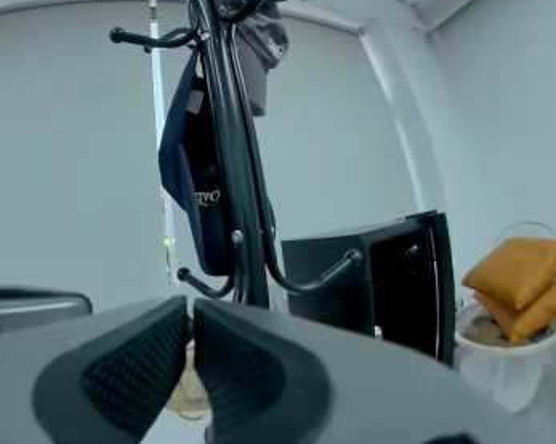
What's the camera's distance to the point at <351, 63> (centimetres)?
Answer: 172.6 centimetres
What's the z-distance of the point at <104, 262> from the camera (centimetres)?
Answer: 81.9 centimetres
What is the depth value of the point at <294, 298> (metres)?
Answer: 0.881 metres
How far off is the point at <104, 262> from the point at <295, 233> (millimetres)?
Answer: 908 millimetres
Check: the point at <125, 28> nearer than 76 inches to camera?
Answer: Yes
